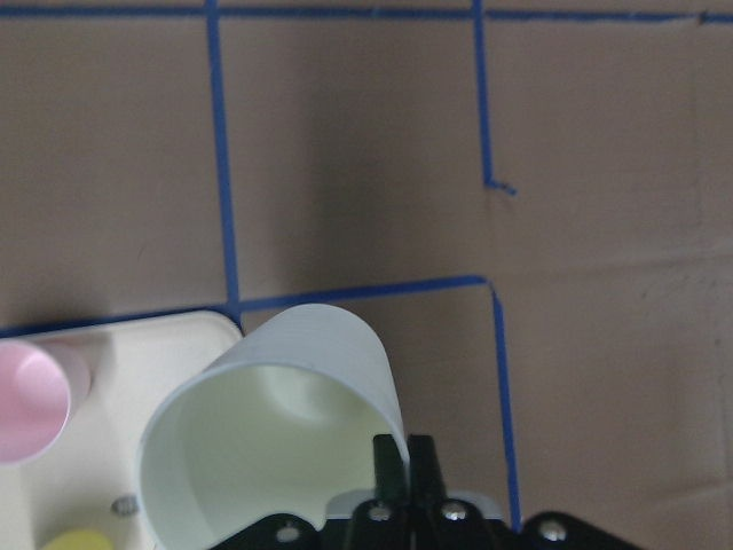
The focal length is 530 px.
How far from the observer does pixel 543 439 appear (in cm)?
51.0

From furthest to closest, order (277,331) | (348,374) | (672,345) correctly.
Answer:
1. (672,345)
2. (277,331)
3. (348,374)

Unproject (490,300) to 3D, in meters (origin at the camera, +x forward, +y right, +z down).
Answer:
(0.498, 0.114, 0.022)

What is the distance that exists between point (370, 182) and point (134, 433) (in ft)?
0.940

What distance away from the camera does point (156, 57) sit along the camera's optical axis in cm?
44.0

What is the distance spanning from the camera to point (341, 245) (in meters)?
0.469

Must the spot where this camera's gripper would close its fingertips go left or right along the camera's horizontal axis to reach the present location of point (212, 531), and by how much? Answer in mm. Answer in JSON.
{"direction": "left", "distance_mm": 62}

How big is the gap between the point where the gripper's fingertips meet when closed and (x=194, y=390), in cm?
7.5

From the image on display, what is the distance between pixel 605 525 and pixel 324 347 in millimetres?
493

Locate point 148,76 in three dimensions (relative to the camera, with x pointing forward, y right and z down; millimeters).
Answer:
(438, -183, -166)

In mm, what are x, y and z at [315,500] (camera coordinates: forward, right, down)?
(184, -19, 77)

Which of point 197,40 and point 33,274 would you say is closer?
point 33,274

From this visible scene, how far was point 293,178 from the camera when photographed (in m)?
0.462

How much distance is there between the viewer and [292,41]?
0.464m

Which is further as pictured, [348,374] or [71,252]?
[71,252]

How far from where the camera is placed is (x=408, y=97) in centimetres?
48.3

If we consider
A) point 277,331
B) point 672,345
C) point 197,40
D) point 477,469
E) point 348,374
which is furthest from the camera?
point 672,345

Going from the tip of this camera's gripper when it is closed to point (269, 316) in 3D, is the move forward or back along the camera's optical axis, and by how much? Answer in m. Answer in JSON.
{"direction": "forward", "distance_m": 0.292}

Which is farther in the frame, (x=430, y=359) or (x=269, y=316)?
(x=430, y=359)

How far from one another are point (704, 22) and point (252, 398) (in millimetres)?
606

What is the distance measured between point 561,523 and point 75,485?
1.389 ft

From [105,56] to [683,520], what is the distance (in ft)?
2.287

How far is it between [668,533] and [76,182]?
0.647 metres

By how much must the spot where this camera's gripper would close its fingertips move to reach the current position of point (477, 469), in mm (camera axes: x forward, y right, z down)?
(330, 87, 120)

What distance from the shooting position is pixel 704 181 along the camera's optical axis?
54.7 centimetres

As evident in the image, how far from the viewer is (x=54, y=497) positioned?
41.0cm

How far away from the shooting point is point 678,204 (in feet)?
1.772
